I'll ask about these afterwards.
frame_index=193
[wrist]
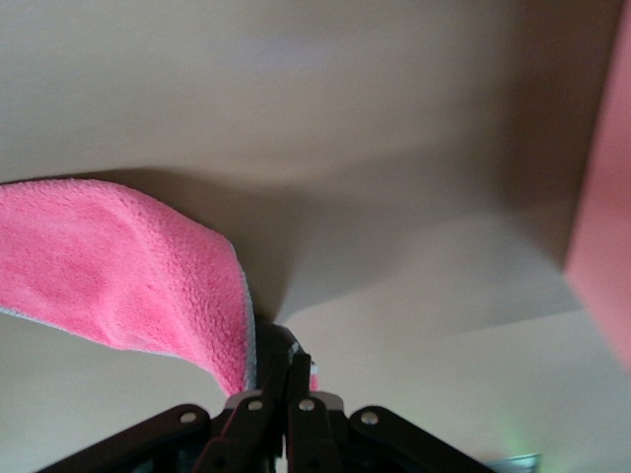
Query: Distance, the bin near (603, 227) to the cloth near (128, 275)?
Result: Approx. 294 millimeters.
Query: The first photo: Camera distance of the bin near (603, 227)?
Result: Approx. 225 millimeters.
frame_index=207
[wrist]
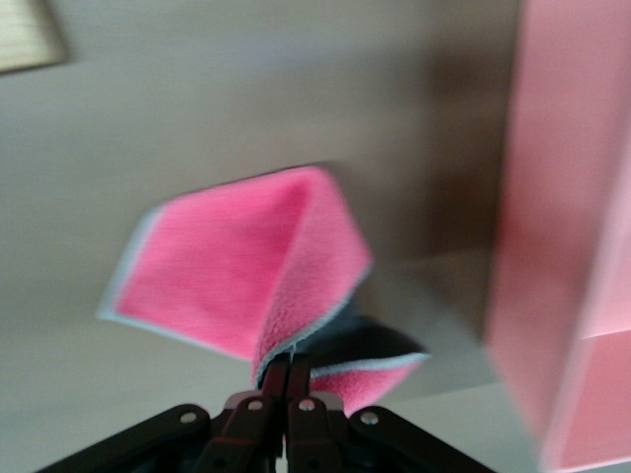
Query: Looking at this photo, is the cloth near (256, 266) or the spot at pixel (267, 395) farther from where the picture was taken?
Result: The cloth near (256, 266).
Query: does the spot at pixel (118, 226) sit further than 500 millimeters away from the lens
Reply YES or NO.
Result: NO.
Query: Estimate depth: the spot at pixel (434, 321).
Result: Approx. 312 millimeters.
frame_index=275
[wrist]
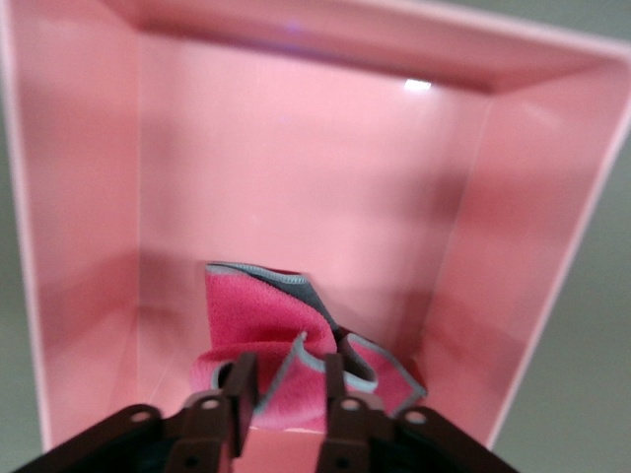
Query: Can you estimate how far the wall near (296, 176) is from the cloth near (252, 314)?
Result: Approx. 96 millimeters.
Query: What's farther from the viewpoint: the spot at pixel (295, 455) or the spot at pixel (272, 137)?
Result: The spot at pixel (295, 455).
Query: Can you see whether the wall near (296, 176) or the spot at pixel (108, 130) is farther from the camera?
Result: The wall near (296, 176).
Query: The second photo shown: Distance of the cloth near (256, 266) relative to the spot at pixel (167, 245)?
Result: Approx. 59 millimeters.
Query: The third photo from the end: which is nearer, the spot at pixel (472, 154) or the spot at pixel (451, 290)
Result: The spot at pixel (472, 154).
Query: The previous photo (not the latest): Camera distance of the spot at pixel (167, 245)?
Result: Approx. 248 millimeters.
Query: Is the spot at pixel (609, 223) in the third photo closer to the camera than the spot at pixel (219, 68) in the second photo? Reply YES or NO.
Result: NO.
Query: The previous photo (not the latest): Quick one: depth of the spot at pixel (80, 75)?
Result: Approx. 201 millimeters.
